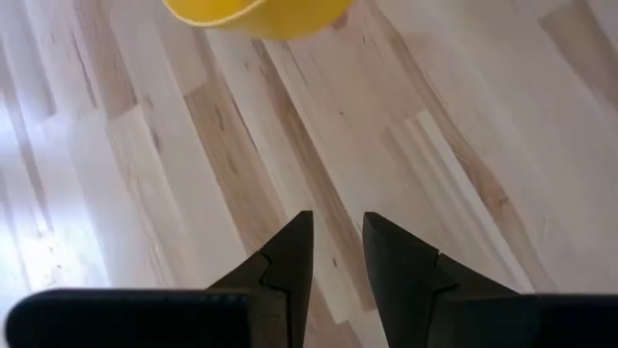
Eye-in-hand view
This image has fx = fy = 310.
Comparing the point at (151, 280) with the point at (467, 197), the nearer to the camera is the point at (467, 197).
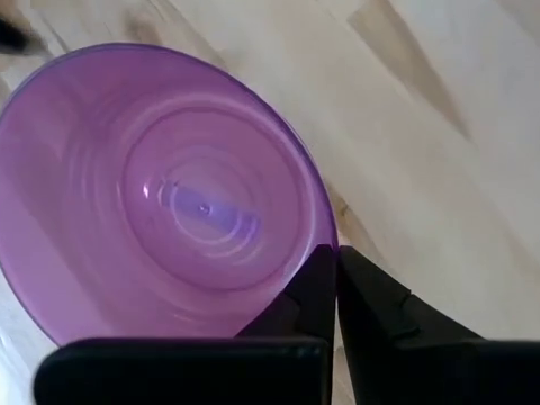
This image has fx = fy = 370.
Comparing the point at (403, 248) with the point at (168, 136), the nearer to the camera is the point at (168, 136).
